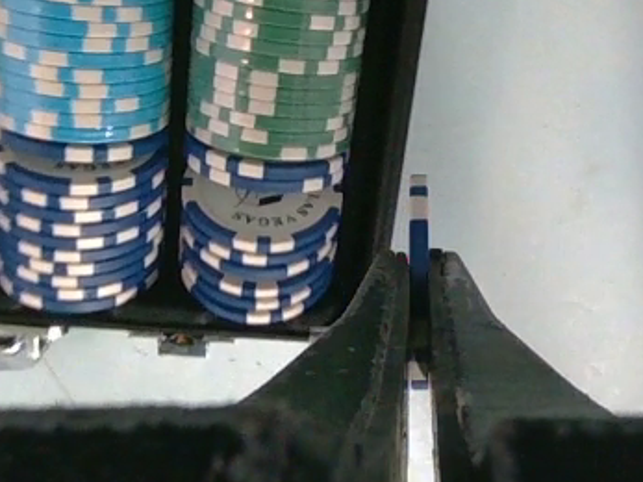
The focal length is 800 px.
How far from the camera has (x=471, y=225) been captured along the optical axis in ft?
0.79

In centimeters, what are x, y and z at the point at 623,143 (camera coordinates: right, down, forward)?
(9.0, -2.9, 22.7)

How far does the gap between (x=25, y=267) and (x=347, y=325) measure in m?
0.12

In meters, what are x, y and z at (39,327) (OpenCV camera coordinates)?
(-0.070, 0.021, 0.216)

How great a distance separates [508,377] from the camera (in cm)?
8.6

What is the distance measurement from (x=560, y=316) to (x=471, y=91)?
83mm

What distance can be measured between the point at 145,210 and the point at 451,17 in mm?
94

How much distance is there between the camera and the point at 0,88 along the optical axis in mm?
178

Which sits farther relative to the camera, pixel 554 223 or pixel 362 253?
pixel 554 223

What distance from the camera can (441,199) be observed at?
0.24 metres

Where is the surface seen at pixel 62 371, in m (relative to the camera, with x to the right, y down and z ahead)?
(-0.079, 0.040, 0.264)

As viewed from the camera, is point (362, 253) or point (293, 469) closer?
point (293, 469)

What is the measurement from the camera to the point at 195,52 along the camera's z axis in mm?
179

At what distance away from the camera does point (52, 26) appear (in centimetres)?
16.8

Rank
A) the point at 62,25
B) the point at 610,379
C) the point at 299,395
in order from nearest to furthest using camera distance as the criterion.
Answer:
1. the point at 299,395
2. the point at 62,25
3. the point at 610,379

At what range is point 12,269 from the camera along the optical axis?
198 millimetres

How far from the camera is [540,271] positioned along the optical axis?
247mm

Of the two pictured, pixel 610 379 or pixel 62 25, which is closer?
pixel 62 25

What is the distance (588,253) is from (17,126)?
0.541 ft

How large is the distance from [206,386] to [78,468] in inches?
9.27

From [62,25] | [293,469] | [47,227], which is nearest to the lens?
[293,469]

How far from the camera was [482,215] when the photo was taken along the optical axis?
0.781ft

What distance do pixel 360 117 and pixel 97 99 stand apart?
6.1 centimetres
